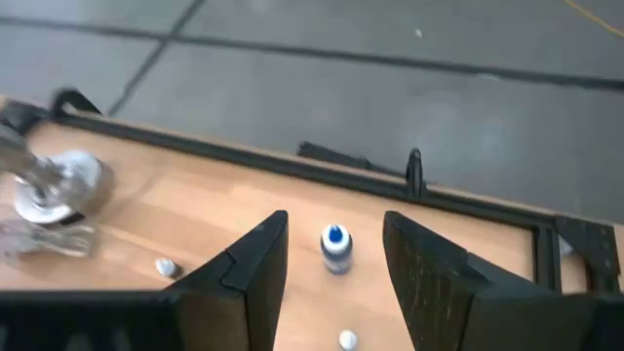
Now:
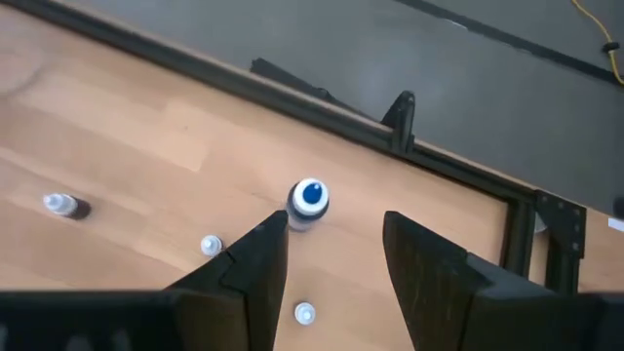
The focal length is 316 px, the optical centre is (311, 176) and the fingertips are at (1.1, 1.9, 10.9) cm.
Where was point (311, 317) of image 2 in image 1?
[353, 343]
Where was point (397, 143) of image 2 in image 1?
[411, 191]
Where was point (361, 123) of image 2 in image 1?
[380, 180]
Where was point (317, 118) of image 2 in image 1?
[347, 182]
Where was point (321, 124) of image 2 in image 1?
[349, 186]
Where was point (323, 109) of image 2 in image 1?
[349, 174]
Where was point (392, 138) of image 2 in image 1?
[407, 188]
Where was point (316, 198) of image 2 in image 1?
[339, 237]
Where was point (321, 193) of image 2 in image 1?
[342, 233]
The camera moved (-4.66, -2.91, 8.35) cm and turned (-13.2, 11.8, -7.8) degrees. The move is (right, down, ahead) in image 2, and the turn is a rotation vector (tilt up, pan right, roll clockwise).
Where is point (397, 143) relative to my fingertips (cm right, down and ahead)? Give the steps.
Match in image 1: (411, 191)
Lens distortion: small
With the camera's turn undone = (411, 191) rotated by (13.2, -11.8, 7.8) degrees = (346, 127)
Disparity in x = 346 − 397 = -51 px
Pixels from centre = 346 − 311 = 35 px
Depth = (focal length × move right − pixels from centre × move ahead) ÷ disparity = (316 × (-4.66) − 35 × 8.35) ÷ (-51) = (-1472.56 − 292.25) ÷ (-51) = -1764.81 ÷ (-51) = 34.6 cm
Right of the camera = (x − centre x) × depth ÷ focal length = (397 − 311) × 34.6 ÷ 316 = 9.4 cm
Down from the camera = (y − centre y) × depth ÷ focal length = (143 − 176) × 34.6 ÷ 316 = -3.6 cm
From the fingertips = (right, down, depth) − fingertips = (9.4, -3.6, 34.6) − (1.1, 1.9, 10.9) = (8.3, -5.5, 23.7) cm
Between the fingers? no
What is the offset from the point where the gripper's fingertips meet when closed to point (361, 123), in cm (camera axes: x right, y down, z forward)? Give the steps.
Match in image 1: (380, 180)
Lens distortion: small
With the camera's turn undone = (380, 180) rotated by (13.2, -11.8, 7.8) degrees = (318, 112)
Disparity in x = 318 − 361 = -43 px
Pixels from centre = 318 − 311 = 7 px
Depth = (focal length × move right − pixels from centre × move ahead) ÷ disparity = (316 × (-4.66) − 7 × 8.35) ÷ (-43) = (-1472.56 − 58.45) ÷ (-43) = -1531.01 ÷ (-43) = 35.6 cm
Right of the camera = (x − centre x) × depth ÷ focal length = (361 − 311) × 35.6 ÷ 316 = 5.6 cm
Down from the camera = (y − centre y) × depth ÷ focal length = (123 − 176) × 35.6 ÷ 316 = -6.0 cm
From the fingertips = (right, down, depth) − fingertips = (5.6, -6.0, 35.6) − (1.1, 1.9, 10.9) = (4.5, -7.9, 24.7) cm
Between the fingers? no
